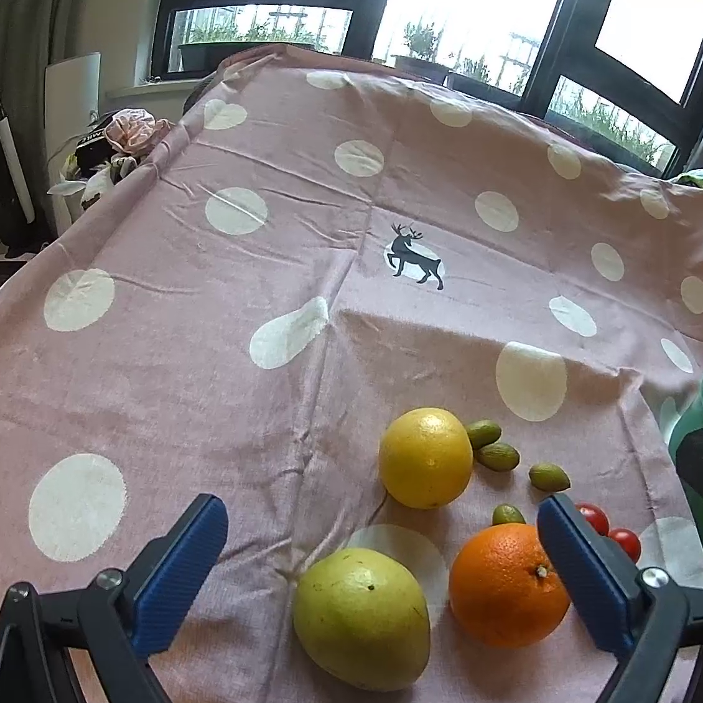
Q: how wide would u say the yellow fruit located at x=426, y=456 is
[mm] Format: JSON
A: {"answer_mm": 49}
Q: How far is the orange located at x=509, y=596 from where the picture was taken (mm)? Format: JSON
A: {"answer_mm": 138}
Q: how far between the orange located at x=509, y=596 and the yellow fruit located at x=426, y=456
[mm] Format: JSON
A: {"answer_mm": 79}
